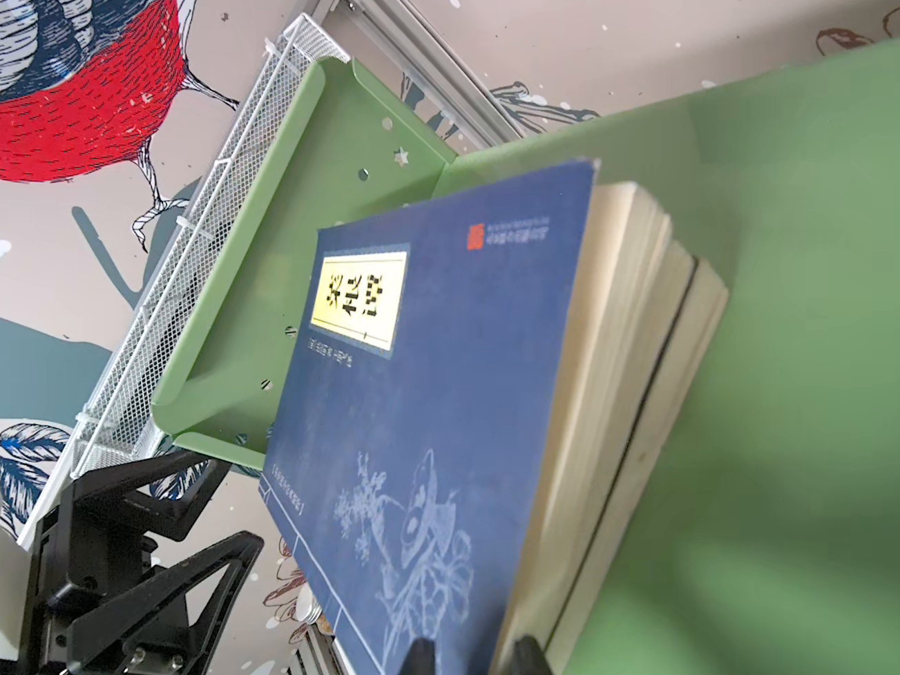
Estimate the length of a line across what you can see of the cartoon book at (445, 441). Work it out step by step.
Real size: about 13.8 cm
Edge pixels: (348, 660), (569, 163)
Size in the image = sqrt((569 - 348)^2 + (660 - 163)^2) = 544 px
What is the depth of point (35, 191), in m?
0.439
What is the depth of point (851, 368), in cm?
9.7
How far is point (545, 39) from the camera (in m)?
0.483
